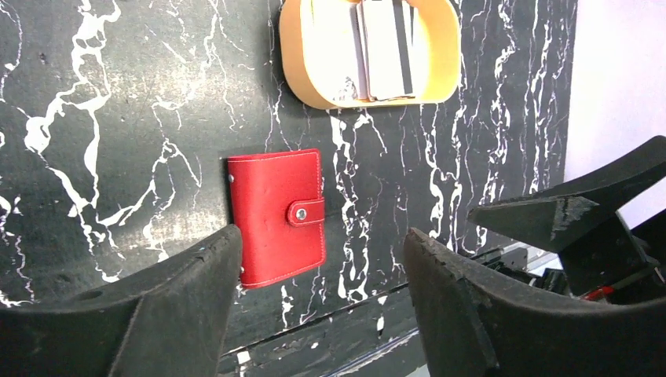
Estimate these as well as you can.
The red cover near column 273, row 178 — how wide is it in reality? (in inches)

A grasp on the red cover near column 273, row 178 requires a jaw opening of about 3 in.

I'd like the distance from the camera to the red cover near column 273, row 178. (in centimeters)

The red cover near column 273, row 178 is at a depth of 26 cm.

